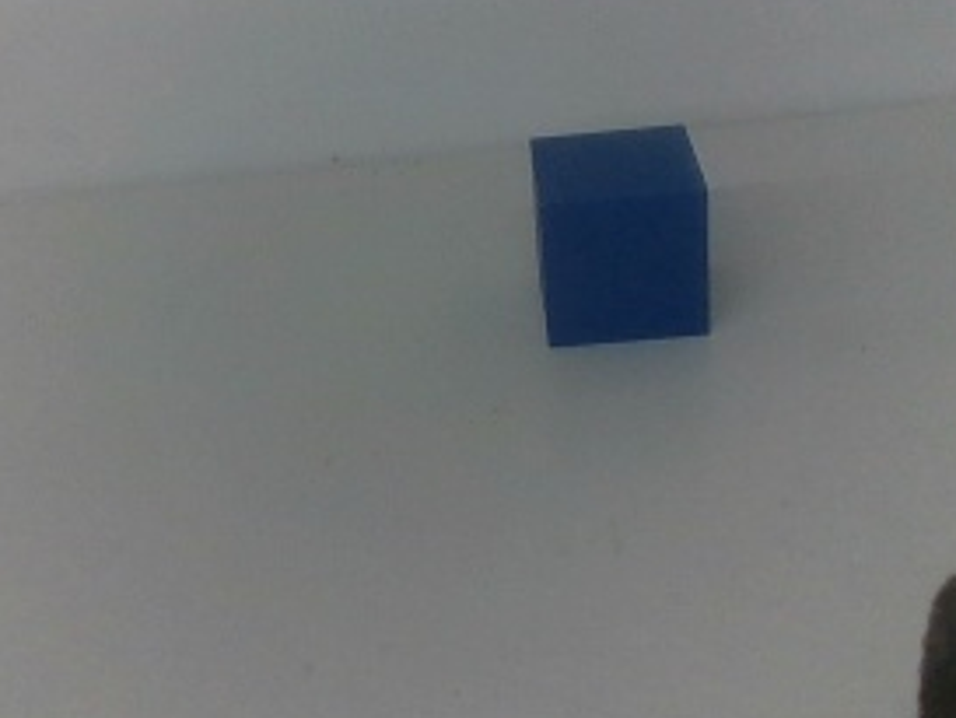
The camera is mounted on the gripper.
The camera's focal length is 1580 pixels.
Width across the blue cube at 621,229, please.
A. 1 centimeter
B. 11 centimeters
C. 5 centimeters
D. 2 centimeters
C. 5 centimeters
